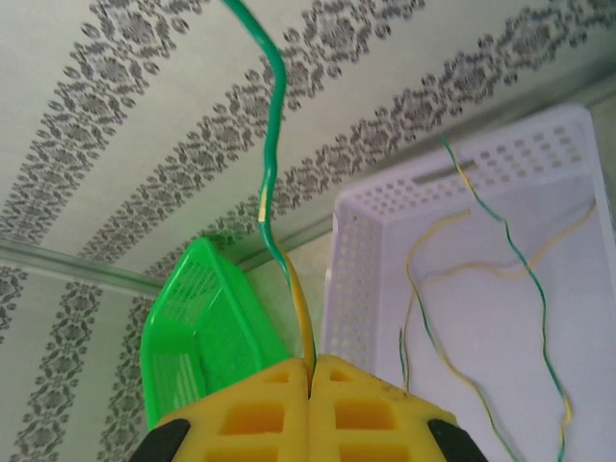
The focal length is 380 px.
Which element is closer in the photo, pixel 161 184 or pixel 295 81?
pixel 295 81

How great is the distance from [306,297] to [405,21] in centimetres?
37.4

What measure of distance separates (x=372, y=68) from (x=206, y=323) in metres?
0.56

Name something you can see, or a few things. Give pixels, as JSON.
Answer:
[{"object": "green-and-yellow cable", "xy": [272, 126]}]

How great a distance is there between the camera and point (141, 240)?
0.69 m

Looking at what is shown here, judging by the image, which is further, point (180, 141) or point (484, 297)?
point (180, 141)

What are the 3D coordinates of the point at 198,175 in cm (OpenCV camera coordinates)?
(-15.1, -8.2, 52.3)

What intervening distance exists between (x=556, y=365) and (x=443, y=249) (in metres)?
0.15

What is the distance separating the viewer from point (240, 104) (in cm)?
41.2

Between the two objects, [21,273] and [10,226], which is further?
[21,273]

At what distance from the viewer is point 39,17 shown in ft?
1.07

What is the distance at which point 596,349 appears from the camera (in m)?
0.29

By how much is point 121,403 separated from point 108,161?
1.676 ft

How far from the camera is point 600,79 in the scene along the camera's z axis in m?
0.36

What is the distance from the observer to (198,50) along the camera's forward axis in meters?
0.35

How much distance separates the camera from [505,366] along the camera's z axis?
33.1 cm

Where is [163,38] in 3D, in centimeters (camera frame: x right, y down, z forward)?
(-13.3, -17.9, 34.3)

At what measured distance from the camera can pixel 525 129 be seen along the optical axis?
1.004 feet
